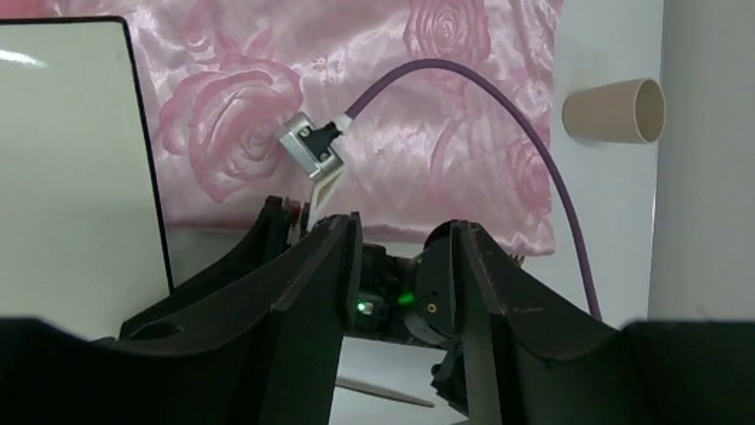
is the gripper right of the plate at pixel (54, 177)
Yes.
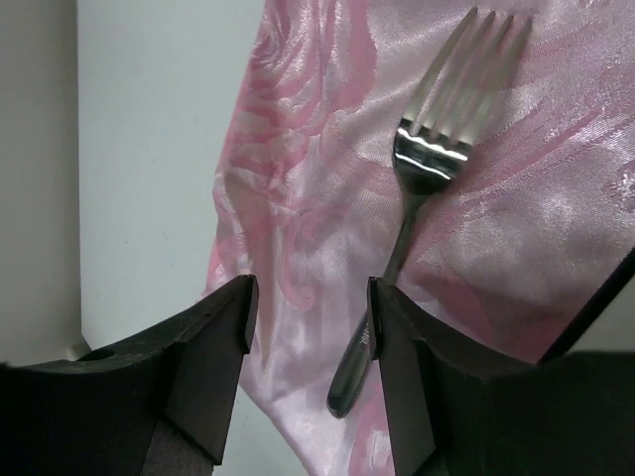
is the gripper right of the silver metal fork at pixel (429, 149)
No.
